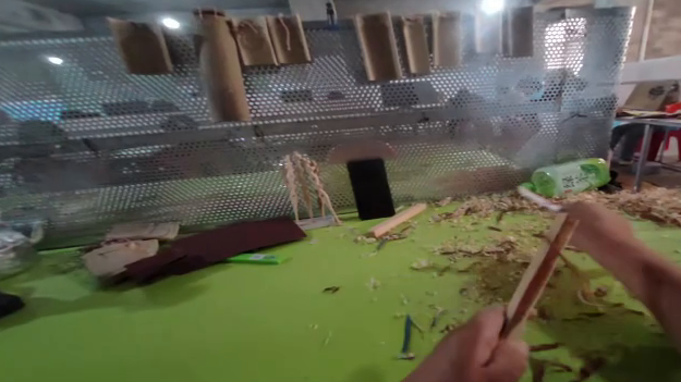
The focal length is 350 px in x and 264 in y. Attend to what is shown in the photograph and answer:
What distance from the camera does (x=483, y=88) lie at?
5.055 m

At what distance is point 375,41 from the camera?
64.8cm

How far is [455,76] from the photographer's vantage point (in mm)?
6308

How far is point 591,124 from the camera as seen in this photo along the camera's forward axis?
28.01 inches

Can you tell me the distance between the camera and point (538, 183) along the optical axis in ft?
2.425

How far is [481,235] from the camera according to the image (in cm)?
58.7

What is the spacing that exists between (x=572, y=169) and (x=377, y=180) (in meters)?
0.430

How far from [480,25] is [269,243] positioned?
7575mm

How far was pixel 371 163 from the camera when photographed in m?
0.744

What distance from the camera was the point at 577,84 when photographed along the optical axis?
2.245ft

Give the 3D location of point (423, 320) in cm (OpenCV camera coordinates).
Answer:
(9.8, 20.2, 39.1)

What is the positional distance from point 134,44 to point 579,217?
2.483ft

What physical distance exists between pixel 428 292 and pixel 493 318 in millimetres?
202

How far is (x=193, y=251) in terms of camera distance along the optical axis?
698 millimetres

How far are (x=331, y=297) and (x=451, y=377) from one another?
0.292 m

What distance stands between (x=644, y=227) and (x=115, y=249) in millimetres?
979

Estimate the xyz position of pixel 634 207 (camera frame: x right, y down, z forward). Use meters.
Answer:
(0.572, 0.042, 0.570)

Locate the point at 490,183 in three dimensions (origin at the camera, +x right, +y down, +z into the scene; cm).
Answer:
(39.5, -2.8, 85.7)
